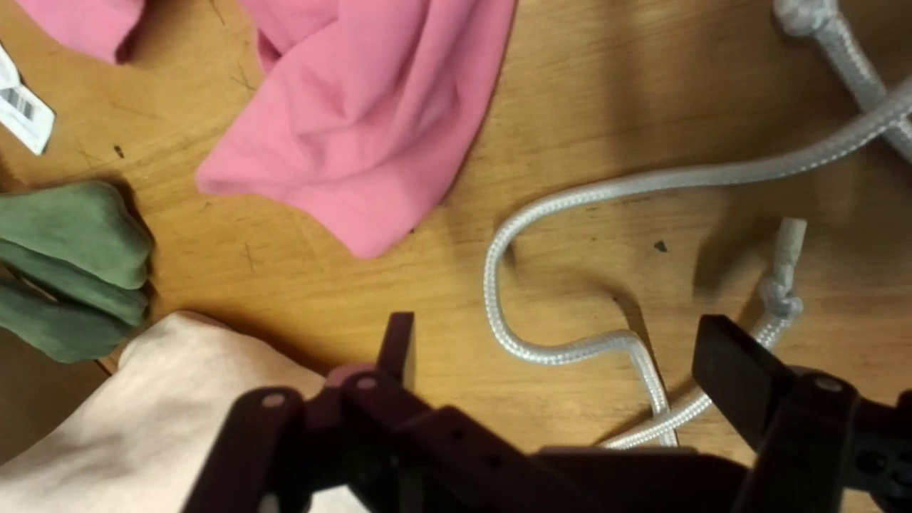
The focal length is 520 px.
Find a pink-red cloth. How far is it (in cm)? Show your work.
Position in the image: (370, 122)
Opposite edges: (263, 84), (473, 137)
Span in the image = sqrt((473 - 263)**2 + (137 - 84)**2) = 217 px
True span ~ 6.7 cm
Distance from the camera = focal length * true span / span in the image = 520 * 6.7 / 217 = 16.1 cm
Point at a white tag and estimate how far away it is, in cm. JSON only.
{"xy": [28, 120], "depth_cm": 24.8}
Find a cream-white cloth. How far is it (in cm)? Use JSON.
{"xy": [192, 392], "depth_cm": 25.2}
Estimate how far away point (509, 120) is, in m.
0.17
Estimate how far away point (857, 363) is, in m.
0.18
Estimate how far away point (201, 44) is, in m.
0.19
